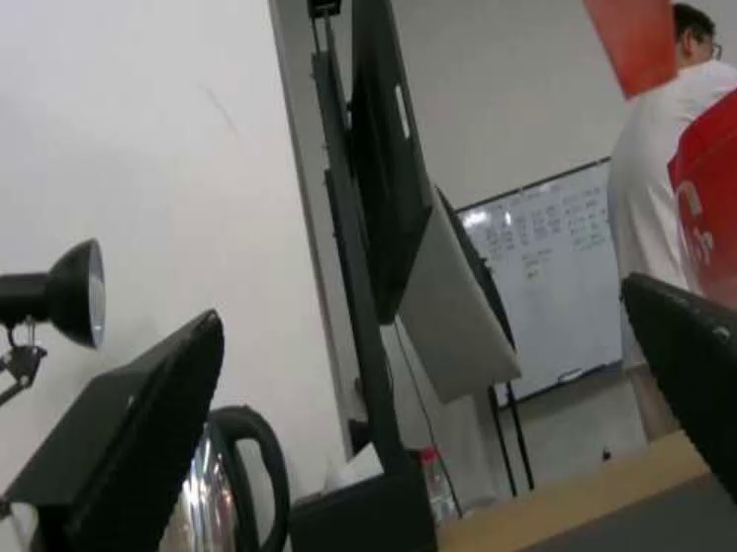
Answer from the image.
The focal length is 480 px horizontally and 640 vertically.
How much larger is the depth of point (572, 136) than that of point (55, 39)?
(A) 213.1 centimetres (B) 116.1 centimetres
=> (A) 213.1 centimetres
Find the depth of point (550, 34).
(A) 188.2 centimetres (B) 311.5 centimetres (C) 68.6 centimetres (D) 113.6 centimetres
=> (B) 311.5 centimetres
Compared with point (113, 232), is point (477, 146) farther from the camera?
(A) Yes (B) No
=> (A) Yes
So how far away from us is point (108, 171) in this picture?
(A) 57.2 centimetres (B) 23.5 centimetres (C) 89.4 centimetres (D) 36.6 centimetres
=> (C) 89.4 centimetres
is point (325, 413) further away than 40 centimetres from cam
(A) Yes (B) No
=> (A) Yes
